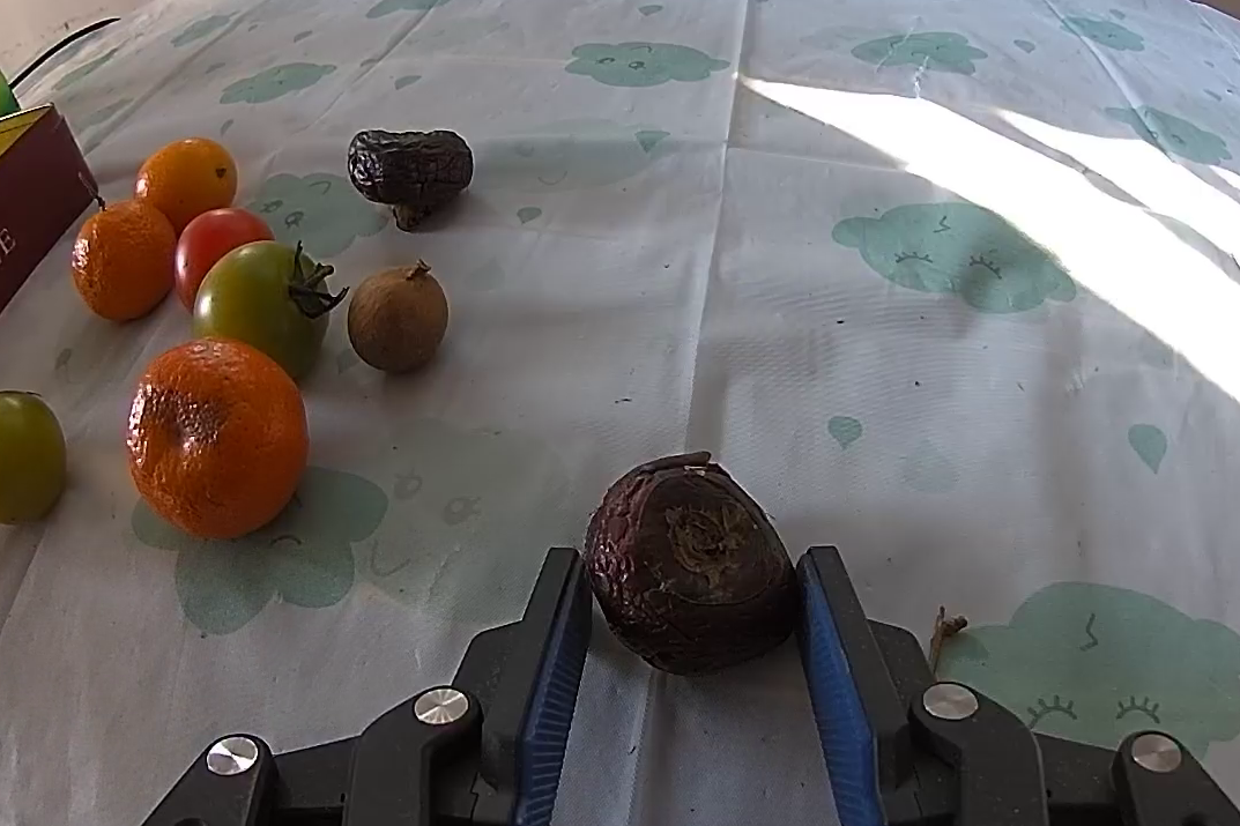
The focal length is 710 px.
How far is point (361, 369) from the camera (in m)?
0.164
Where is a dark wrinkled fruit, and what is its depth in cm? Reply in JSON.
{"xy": [689, 566], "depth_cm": 10.7}
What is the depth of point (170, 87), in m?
0.308
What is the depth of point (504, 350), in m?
0.167
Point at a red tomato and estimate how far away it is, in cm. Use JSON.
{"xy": [214, 232], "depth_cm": 16.3}
